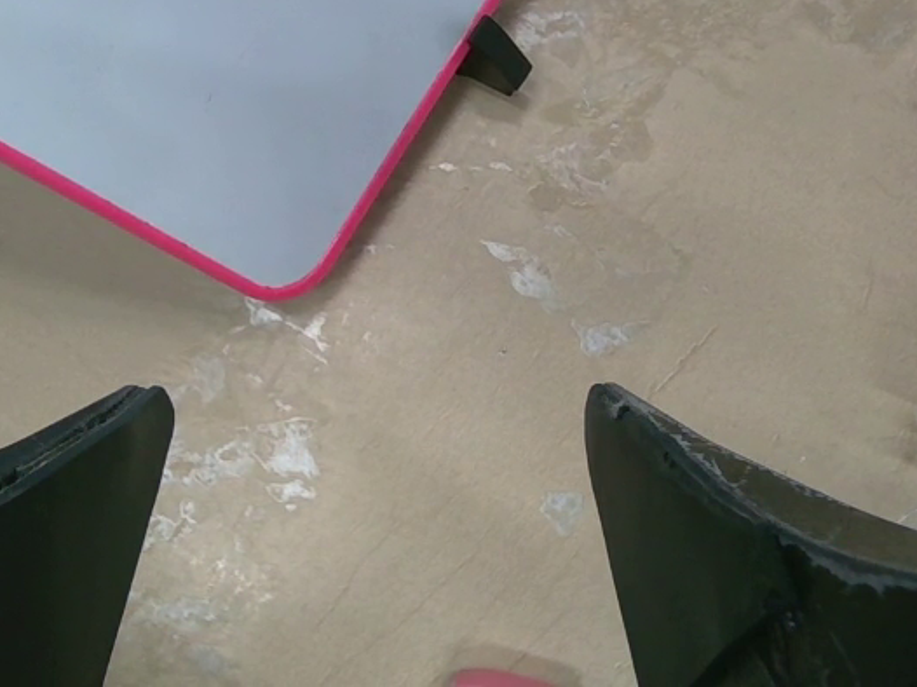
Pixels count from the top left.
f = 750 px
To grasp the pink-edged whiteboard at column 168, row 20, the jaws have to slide left.
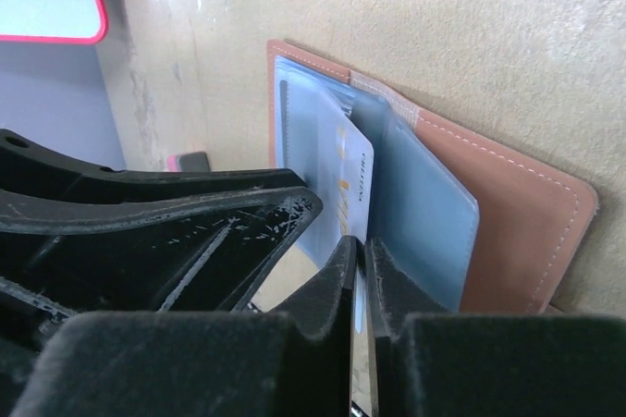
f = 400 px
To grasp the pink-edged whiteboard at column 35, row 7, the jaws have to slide left.
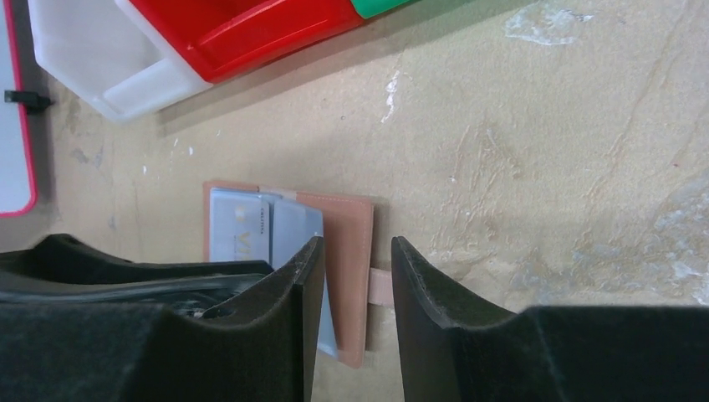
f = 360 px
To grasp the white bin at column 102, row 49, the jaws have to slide left.
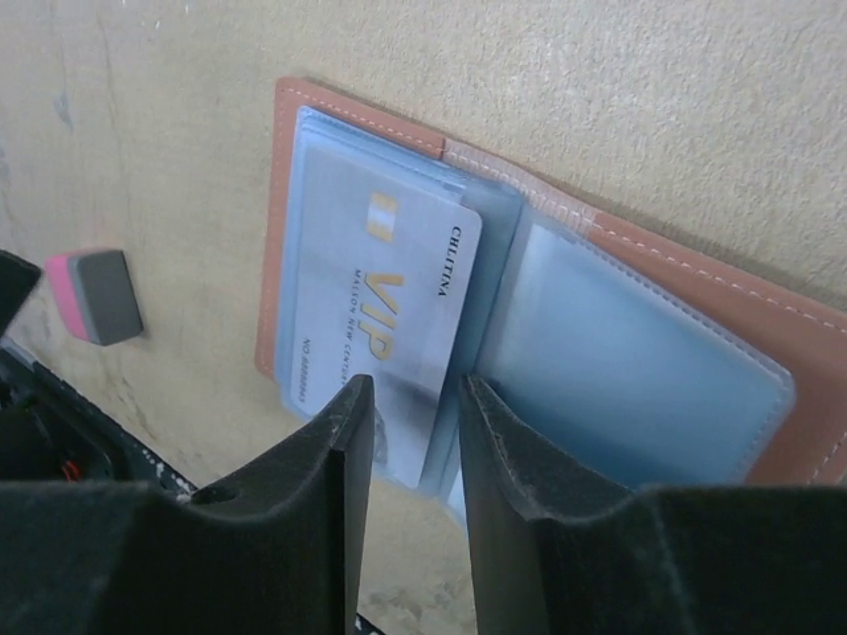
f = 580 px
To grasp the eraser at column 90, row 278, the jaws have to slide left.
